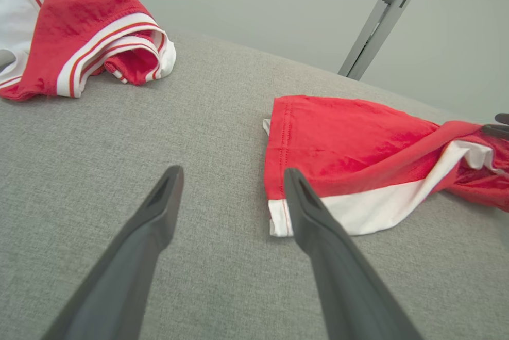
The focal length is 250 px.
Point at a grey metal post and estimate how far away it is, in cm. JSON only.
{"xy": [377, 31], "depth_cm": 69.3}
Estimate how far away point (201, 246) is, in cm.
17.1
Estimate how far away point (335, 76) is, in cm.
42.5
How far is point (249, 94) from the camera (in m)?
0.301
